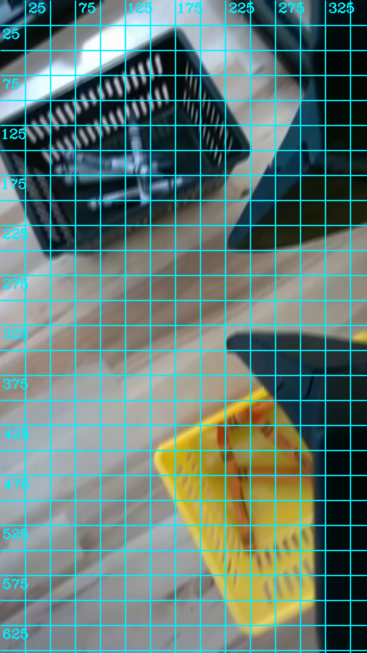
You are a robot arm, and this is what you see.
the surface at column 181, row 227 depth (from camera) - 27.6 cm
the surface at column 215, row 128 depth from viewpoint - 24.7 cm
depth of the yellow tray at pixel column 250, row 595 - 20.3 cm
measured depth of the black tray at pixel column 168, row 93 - 27.1 cm
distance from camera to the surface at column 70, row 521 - 26.1 cm
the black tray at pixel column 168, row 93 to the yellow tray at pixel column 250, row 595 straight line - 35.9 cm
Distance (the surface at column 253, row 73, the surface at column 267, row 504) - 34.7 cm
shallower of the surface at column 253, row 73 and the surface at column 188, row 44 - the surface at column 188, row 44
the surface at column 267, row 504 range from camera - 24.7 cm
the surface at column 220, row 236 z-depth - 27.3 cm
